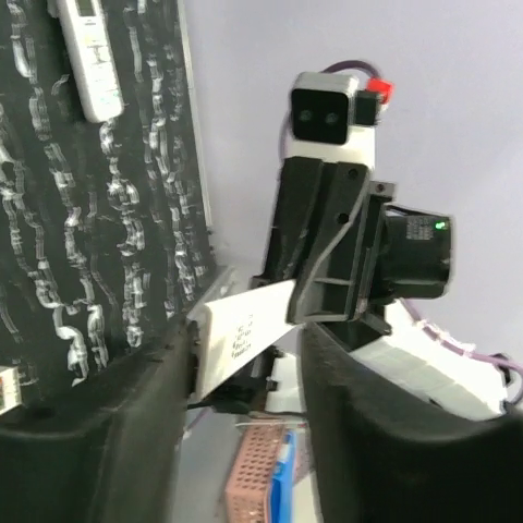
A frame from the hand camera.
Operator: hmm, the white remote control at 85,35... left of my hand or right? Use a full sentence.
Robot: Relative to the gripper, the white remote control at 85,35 is on the left.
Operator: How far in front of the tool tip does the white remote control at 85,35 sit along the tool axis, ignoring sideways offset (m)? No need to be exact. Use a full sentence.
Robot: Only counting the approach direction, the white remote control at 85,35 is forward of the fingertip plane by 0.35 m.
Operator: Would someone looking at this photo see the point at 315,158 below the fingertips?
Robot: No.
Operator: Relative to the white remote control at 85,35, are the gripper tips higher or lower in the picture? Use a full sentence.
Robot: In the picture, the gripper tips appear lower than the white remote control at 85,35.
